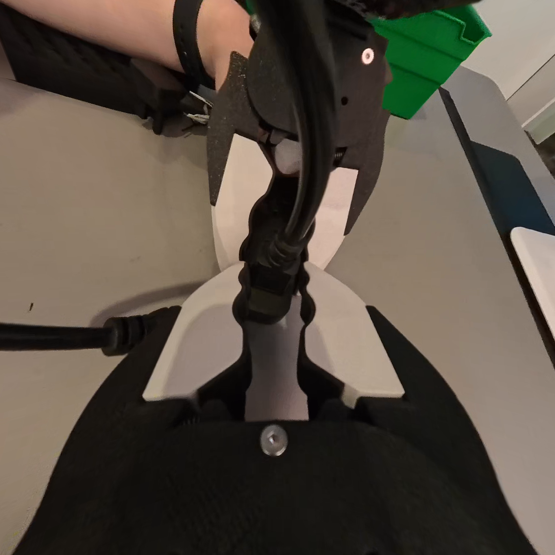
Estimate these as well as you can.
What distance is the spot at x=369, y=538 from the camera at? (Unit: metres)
0.038 metres or so.

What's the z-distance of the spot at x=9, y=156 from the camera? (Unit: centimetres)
About 17.0 centimetres.

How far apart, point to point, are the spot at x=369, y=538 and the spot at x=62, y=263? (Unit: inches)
roughly 7.8 inches

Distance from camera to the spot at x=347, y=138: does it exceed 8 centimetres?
yes

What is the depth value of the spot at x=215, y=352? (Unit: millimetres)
75 millimetres.

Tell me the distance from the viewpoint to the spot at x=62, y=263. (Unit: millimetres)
I'd say 150 millimetres.

